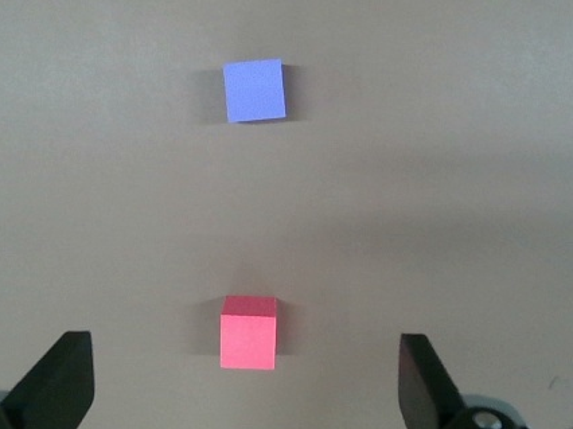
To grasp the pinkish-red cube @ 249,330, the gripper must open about 0.063 meters.
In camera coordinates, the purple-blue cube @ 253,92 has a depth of 0.539 meters.
